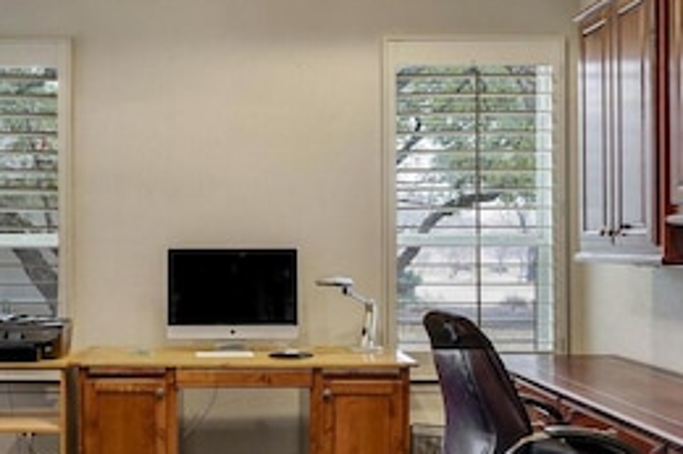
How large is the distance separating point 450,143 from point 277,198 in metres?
1.00

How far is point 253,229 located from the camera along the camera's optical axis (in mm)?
4625

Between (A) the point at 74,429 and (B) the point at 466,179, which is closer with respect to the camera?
(A) the point at 74,429

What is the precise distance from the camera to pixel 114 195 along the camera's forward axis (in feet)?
14.9

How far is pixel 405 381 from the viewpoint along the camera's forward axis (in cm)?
404

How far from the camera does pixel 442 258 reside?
4.73 meters

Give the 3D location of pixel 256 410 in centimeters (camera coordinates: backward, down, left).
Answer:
(-459, 102, 49)

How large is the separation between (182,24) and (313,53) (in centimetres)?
75

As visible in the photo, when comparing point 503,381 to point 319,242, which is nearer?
point 503,381

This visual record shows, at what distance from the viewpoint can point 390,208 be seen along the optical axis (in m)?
4.68

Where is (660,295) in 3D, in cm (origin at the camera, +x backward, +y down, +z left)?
(-391, 31, -138)

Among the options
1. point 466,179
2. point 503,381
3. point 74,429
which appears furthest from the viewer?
point 466,179

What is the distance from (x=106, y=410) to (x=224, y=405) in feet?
2.78

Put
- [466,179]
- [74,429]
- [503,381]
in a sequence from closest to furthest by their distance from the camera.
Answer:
1. [503,381]
2. [74,429]
3. [466,179]

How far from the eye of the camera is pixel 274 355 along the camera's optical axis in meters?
4.18

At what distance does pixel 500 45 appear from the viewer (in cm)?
478

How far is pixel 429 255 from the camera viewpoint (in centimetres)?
472

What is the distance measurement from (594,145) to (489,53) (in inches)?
48.2

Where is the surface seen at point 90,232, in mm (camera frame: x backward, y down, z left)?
(-4515, 31, 1410)

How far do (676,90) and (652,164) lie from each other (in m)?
0.28

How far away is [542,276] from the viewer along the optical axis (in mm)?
4800

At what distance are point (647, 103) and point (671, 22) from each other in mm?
297
